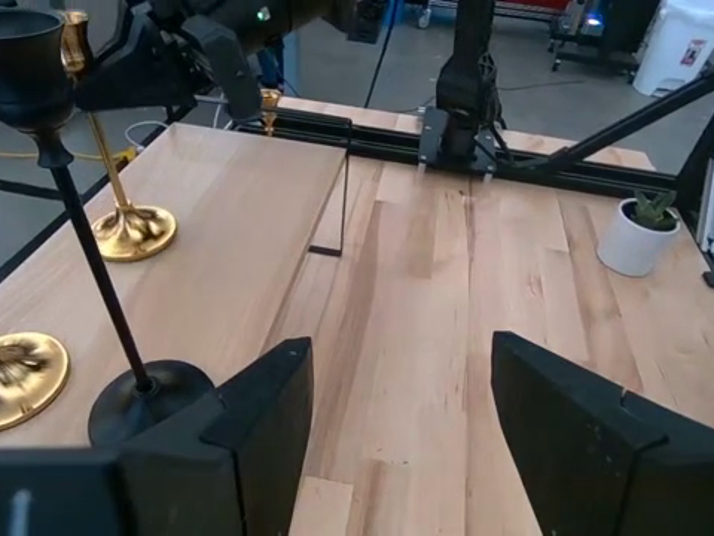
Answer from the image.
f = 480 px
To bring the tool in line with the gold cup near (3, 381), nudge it left.
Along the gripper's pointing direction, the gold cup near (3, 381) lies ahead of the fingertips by 13.4 centimetres.
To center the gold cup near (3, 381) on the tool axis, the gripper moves 21.3 centimetres to the left and 9.4 centimetres down.
